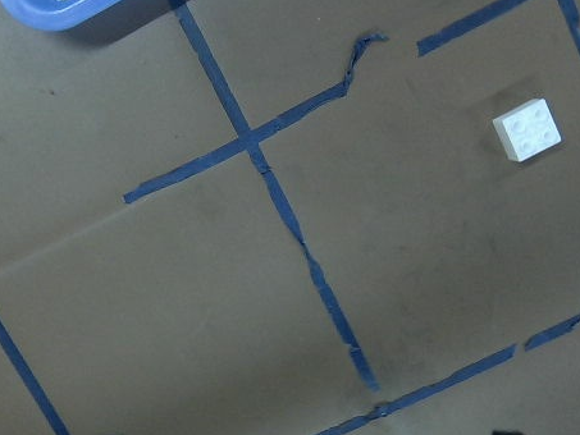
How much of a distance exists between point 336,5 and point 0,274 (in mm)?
316

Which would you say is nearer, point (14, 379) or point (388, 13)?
point (388, 13)

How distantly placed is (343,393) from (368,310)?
0.071 metres

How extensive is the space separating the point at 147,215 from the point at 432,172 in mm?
211

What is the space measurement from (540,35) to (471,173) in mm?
105

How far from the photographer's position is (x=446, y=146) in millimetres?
433

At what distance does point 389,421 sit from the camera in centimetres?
47.0

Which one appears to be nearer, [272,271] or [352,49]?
[352,49]

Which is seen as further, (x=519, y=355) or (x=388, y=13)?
(x=519, y=355)

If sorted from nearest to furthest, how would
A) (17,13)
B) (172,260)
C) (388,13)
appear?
(17,13)
(388,13)
(172,260)

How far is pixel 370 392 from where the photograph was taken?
46.5 centimetres

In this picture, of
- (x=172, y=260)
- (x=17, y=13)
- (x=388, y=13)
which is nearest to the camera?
(x=17, y=13)

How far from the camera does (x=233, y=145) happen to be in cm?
42.9

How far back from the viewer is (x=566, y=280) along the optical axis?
45.3cm

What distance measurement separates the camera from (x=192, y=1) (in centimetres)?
41.0

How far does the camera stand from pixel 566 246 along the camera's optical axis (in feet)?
1.470

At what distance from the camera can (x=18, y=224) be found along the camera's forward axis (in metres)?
0.435

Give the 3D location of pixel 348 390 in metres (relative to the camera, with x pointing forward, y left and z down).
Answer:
(0.464, -0.046, 0.136)

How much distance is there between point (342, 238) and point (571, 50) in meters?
0.207

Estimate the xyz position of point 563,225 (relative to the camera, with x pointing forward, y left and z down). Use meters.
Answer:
(0.445, -0.202, 0.006)

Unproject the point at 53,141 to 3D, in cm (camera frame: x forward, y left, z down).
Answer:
(42.5, 17.2, -5.5)

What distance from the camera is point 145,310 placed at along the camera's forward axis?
449 mm

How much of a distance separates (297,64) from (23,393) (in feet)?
1.086
